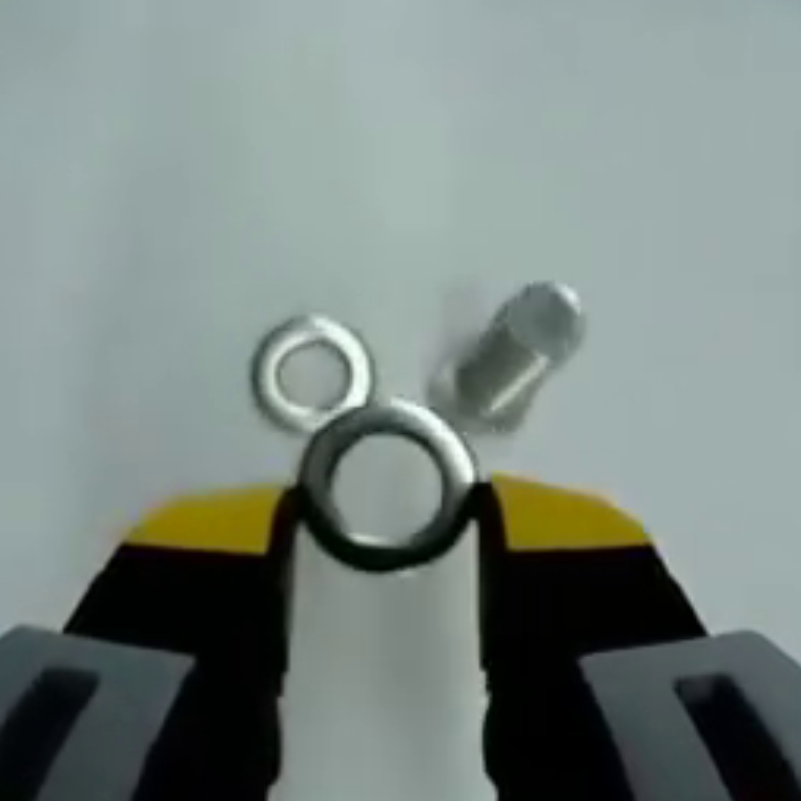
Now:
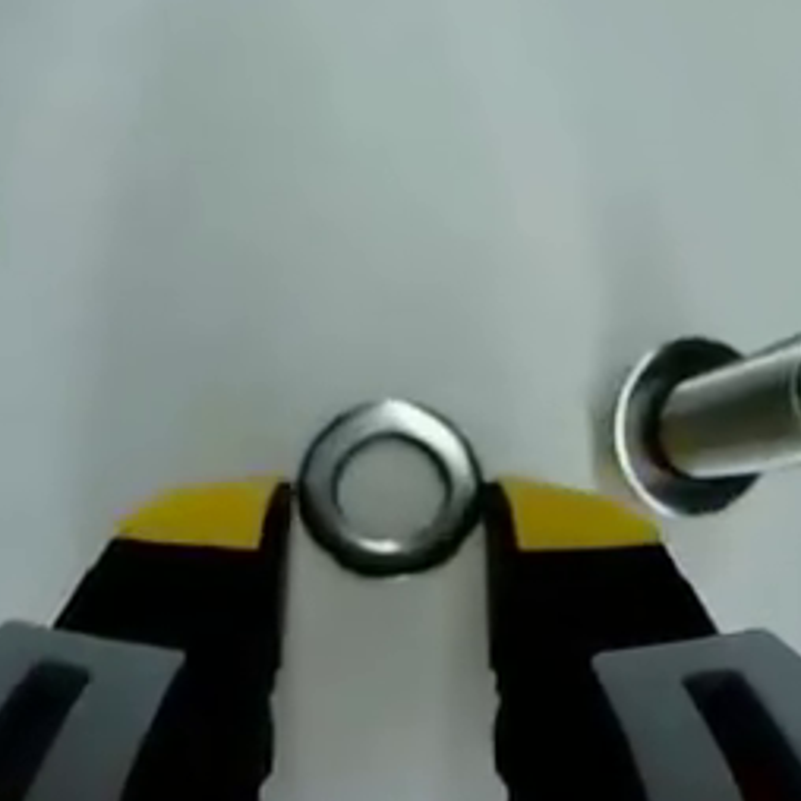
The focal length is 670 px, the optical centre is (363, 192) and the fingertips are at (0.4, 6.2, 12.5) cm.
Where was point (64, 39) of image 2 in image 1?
[70, 110]
